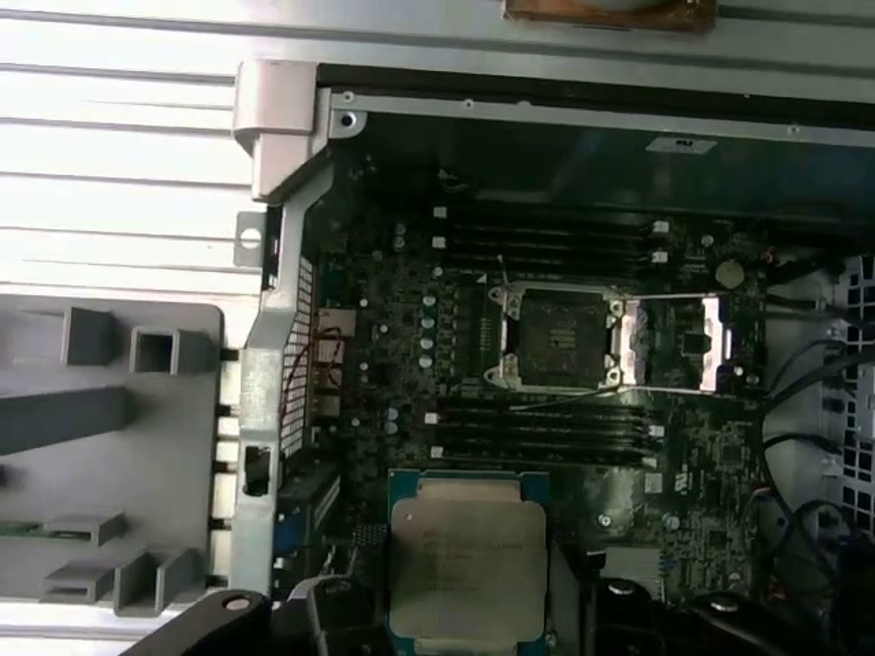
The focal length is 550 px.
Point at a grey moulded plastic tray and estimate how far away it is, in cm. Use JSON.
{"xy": [111, 381], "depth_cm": 37.5}
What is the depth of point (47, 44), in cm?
39.2
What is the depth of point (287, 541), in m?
0.246
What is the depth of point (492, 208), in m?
0.369
